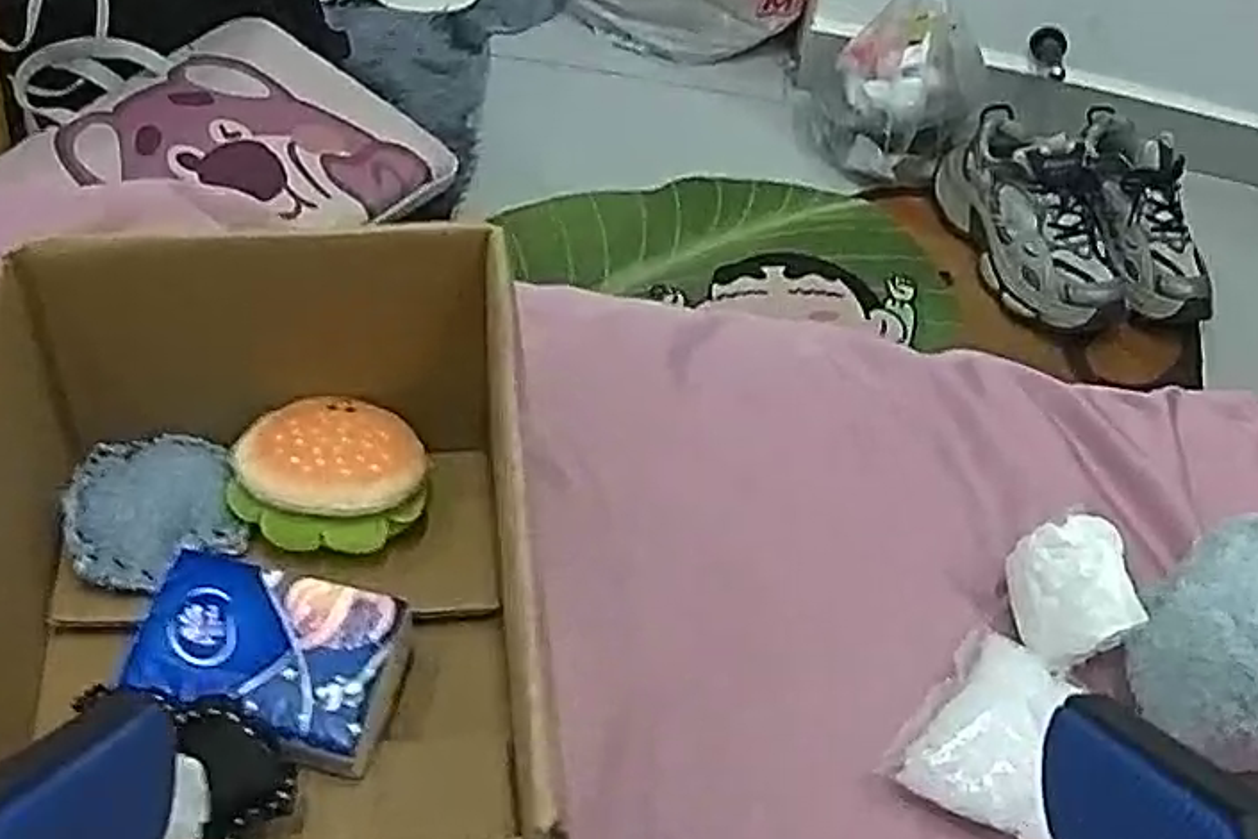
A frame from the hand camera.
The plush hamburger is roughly 5.4cm across.
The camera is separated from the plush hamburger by 35.5cm.
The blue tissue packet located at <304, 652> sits 32.1cm from the camera.
